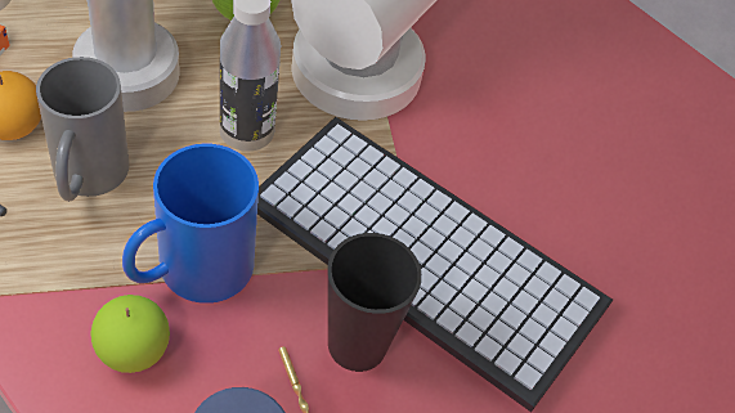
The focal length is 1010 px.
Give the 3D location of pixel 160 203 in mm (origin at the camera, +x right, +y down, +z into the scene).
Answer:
(-156, -2, 752)

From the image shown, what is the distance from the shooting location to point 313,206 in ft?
2.902

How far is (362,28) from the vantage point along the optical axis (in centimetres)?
87.7

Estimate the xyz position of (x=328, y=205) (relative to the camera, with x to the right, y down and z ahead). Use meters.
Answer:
(-0.034, -0.001, 0.888)

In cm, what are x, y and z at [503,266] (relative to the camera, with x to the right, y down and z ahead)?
(11.6, 5.2, 87.2)

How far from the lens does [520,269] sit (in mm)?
873

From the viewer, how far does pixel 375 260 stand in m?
0.782

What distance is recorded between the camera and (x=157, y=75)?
92.8cm

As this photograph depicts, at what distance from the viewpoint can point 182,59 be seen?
3.249ft

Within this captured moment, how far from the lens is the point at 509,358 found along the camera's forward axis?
0.821 meters

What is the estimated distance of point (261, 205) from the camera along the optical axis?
88.2 centimetres

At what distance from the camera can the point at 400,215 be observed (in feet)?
2.922
